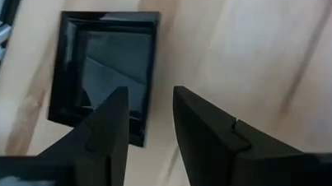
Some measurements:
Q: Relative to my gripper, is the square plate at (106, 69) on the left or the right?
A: left
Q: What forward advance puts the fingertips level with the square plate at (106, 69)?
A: 37 mm
